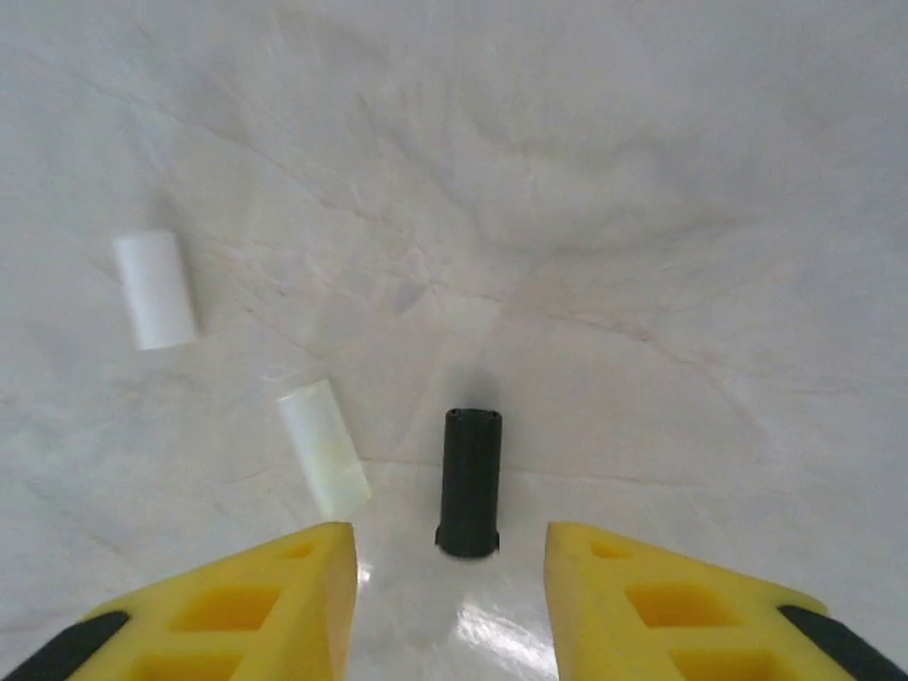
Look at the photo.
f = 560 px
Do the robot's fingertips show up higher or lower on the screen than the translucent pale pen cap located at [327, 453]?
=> lower
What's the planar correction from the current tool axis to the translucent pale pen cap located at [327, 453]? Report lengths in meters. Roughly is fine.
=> 0.03 meters left and 0.03 meters down
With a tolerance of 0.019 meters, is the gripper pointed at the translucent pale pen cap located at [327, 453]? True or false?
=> false
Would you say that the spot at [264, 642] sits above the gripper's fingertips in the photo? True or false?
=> false
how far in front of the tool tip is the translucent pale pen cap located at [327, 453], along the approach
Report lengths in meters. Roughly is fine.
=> 0.06 meters
